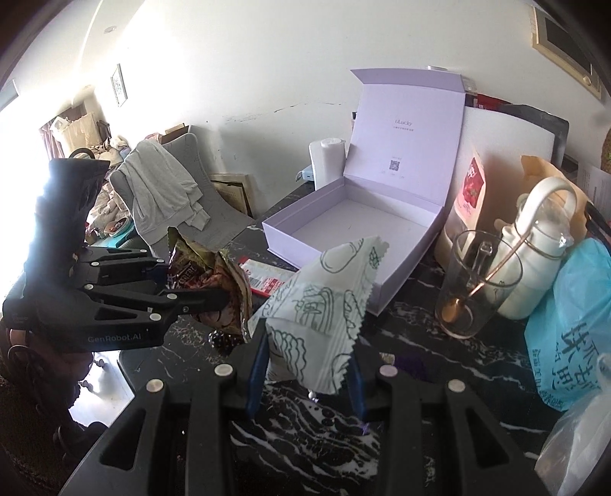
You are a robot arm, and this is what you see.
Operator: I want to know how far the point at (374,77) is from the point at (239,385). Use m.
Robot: 0.531 m
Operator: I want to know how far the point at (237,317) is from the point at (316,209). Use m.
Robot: 0.325 m
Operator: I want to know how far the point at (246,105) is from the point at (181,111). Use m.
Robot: 0.518 m
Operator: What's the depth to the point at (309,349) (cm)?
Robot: 9.1 cm
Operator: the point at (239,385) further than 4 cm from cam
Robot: Yes
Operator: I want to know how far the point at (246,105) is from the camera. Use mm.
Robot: 743 mm
